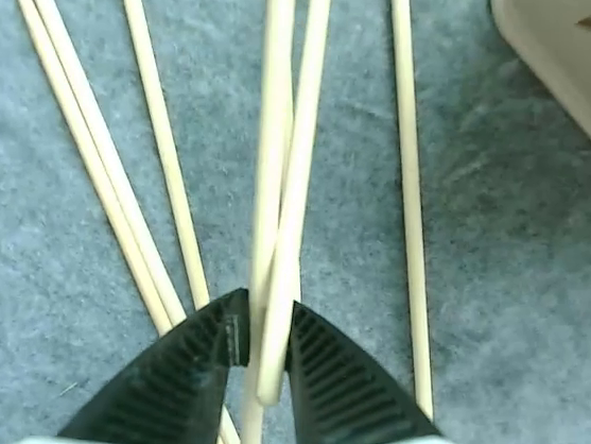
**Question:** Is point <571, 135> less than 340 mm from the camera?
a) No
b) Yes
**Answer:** b

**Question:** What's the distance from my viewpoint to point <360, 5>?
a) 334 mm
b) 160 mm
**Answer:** b

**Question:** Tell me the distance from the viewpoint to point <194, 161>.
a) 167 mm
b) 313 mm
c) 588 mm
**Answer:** a

